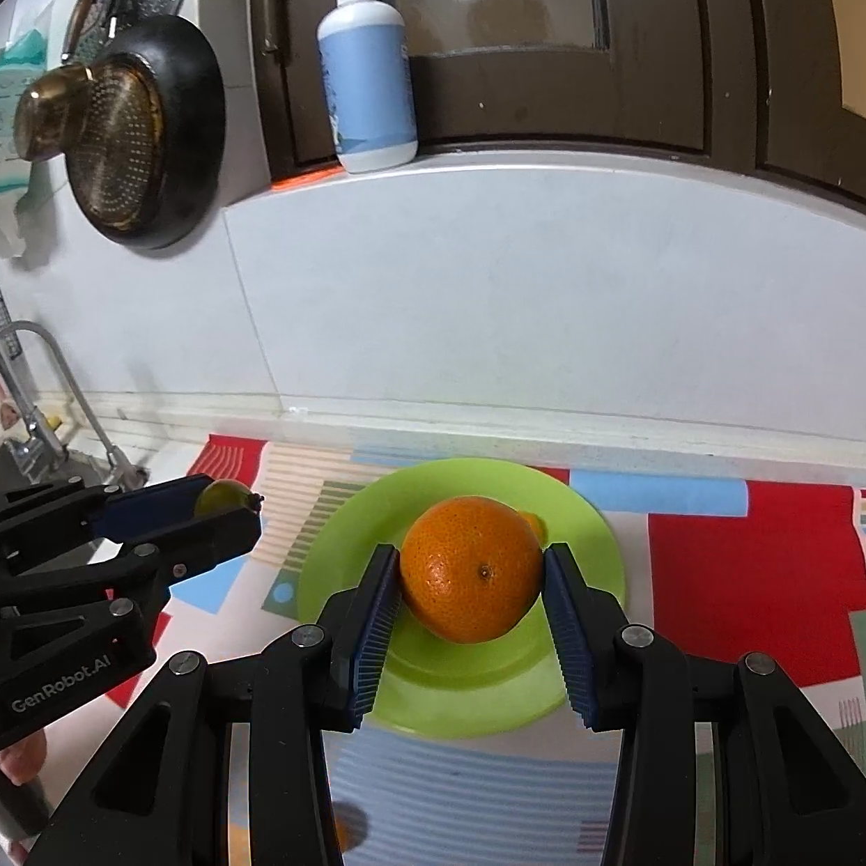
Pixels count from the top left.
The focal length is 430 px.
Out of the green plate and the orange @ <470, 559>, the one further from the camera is the green plate.
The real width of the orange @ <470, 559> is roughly 3.7 centimeters.
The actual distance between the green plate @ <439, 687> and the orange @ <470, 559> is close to 16.4 centimeters.
